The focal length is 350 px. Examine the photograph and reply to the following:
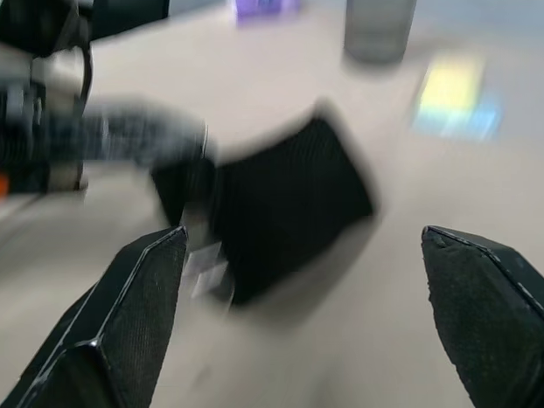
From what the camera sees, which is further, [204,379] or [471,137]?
[471,137]

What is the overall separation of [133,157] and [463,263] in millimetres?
142

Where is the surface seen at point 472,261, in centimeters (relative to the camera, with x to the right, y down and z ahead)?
(4.4, 1.3, 7.6)

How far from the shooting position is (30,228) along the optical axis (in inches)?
10.50

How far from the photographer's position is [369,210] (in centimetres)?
24.6

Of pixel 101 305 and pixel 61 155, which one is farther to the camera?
pixel 61 155

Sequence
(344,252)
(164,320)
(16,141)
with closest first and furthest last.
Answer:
(164,320) < (16,141) < (344,252)

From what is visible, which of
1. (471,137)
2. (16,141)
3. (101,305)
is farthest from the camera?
(471,137)

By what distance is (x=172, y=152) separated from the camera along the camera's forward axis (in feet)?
0.535

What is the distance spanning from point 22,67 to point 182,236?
0.450ft

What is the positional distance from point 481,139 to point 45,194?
353 millimetres

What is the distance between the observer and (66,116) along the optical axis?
0.160 metres

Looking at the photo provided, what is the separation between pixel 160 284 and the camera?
7.9 centimetres

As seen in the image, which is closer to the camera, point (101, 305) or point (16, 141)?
point (101, 305)

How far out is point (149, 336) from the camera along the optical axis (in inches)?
2.81

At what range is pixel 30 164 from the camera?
16.2 centimetres

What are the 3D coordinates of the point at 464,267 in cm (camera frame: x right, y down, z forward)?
(4.4, 1.4, 7.8)

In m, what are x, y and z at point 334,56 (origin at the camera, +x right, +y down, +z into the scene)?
(0.088, -0.208, 0.482)

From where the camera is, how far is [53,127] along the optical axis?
159 mm

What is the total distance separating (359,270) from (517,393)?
0.165m

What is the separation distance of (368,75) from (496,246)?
404mm

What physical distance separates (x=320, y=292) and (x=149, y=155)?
0.426 feet

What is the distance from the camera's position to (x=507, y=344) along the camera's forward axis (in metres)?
0.064
